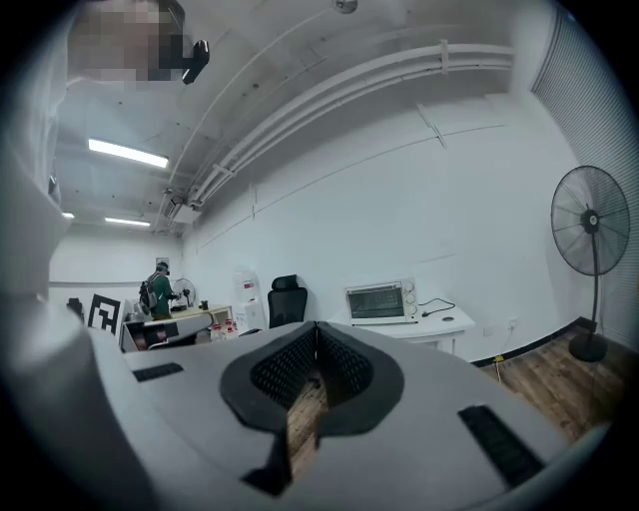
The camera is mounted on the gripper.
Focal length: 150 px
more distant of the spot at 243,219 / the spot at 325,119: The spot at 243,219
est. distance the spot at 243,219 to the spot at 217,325: 1.75 metres
the spot at 217,325 depth (from camera): 1.90 metres
sensor-to-spot at 262,291 distance: 1.98 metres
measured depth of the spot at 245,258: 2.23 metres
the spot at 240,247 vs the spot at 395,165 nearer camera: The spot at 395,165
